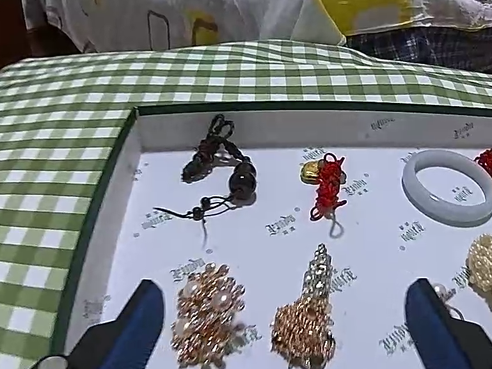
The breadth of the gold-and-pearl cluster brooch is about 2.8 centimetres.
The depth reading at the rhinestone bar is 17.4 centimetres.
